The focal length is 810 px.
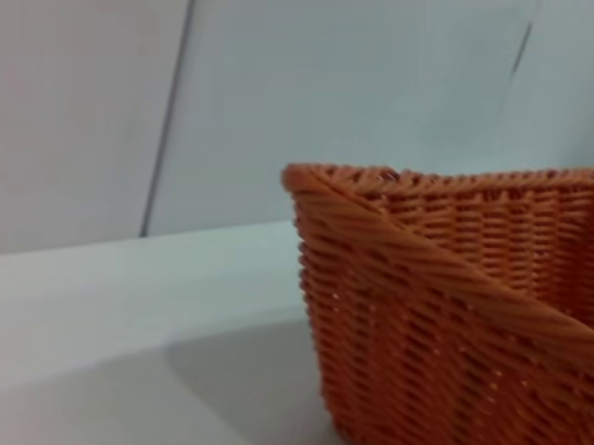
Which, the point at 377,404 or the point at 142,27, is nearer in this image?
the point at 377,404

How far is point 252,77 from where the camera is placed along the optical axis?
0.591 metres

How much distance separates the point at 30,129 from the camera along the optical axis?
19.55 inches

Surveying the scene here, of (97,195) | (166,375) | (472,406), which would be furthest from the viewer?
(97,195)

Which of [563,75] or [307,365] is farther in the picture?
[563,75]

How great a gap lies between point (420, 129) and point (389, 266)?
42.7cm

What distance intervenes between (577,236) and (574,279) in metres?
0.032

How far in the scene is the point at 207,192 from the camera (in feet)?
2.011

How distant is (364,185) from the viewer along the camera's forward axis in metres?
0.434

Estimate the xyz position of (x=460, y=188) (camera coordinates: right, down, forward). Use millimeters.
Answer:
(100, -21, 497)

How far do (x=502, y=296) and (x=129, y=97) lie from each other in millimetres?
312

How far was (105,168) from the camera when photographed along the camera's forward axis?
1.782 feet

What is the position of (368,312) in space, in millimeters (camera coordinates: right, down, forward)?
(32, 41, 366)

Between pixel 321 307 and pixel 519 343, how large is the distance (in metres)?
0.119

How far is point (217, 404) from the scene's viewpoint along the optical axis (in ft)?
1.393

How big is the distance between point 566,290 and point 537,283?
0.036 meters

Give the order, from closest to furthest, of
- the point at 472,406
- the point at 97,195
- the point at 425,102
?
the point at 472,406
the point at 97,195
the point at 425,102

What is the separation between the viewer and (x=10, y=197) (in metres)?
0.506

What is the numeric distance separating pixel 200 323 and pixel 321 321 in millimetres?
125

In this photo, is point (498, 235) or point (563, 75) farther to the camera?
point (563, 75)

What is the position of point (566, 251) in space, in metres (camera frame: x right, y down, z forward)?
(0.196, 0.021, 0.588)

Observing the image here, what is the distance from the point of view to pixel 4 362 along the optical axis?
1.359 ft

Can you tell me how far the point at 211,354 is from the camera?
470 mm
